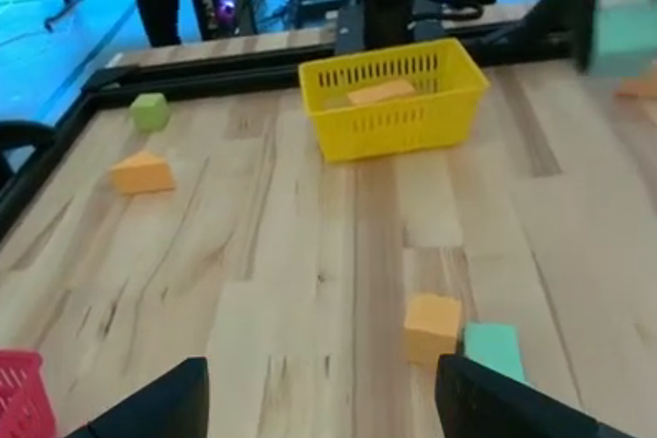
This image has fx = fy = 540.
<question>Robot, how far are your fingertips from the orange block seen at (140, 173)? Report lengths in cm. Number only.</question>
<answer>43.0</answer>
